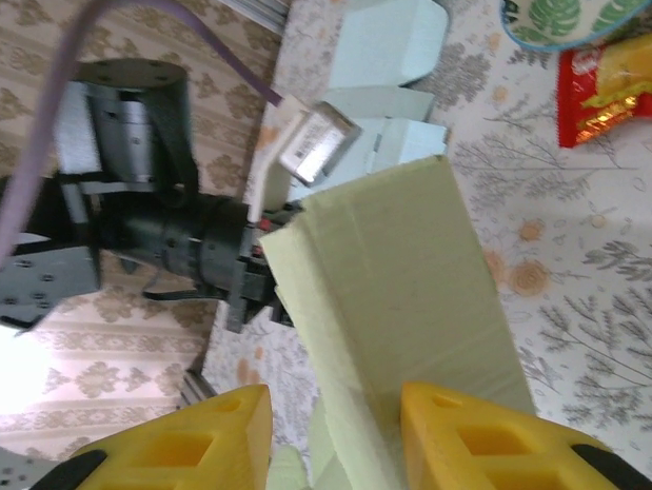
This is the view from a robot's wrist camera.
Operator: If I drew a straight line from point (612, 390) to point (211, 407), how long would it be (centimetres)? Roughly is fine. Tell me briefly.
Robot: The estimated distance from point (211, 407) to point (612, 390) is 29 centimeters.
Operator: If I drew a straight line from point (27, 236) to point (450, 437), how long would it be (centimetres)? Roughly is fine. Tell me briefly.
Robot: The estimated distance from point (450, 437) to point (27, 236) is 23 centimeters.
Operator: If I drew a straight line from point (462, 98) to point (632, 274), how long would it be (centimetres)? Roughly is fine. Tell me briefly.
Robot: The estimated distance from point (632, 274) to point (462, 98) is 22 centimeters.
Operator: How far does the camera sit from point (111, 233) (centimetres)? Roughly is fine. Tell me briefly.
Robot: Point (111, 233) has a depth from the camera of 25 centimeters.
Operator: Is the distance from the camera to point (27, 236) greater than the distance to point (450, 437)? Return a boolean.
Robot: true
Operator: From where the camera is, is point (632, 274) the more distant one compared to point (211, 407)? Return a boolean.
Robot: true
